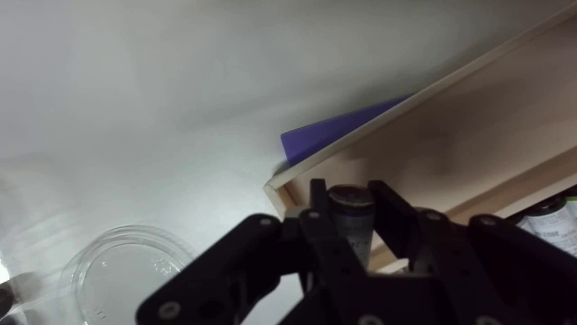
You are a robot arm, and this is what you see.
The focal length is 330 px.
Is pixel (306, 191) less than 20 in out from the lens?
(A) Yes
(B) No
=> A
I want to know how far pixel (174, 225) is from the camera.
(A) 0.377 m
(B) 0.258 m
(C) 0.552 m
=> B
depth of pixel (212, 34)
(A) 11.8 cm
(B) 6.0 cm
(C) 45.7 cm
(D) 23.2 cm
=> D
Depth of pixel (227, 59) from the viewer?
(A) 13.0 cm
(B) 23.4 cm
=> B
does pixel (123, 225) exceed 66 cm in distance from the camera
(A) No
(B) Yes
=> A
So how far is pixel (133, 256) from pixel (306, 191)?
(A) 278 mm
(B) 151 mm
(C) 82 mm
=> B
